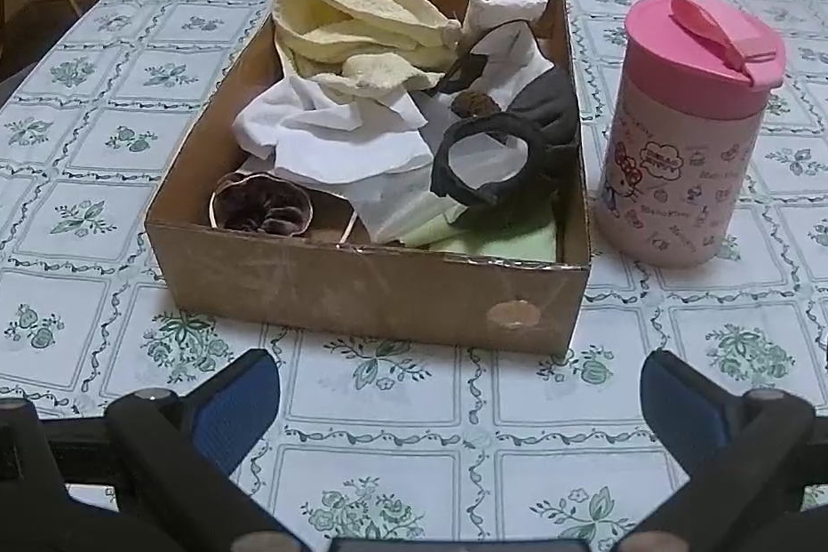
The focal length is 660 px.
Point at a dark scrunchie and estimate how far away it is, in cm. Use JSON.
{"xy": [261, 205], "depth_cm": 36.5}
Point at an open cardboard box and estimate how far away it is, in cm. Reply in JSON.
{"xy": [372, 276], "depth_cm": 30.1}
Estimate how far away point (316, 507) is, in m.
0.266
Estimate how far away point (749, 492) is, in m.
0.068
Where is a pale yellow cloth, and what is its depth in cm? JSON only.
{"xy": [354, 28], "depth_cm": 45.8}
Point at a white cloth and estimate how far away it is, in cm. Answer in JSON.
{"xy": [337, 134], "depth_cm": 39.7}
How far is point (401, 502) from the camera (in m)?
0.270
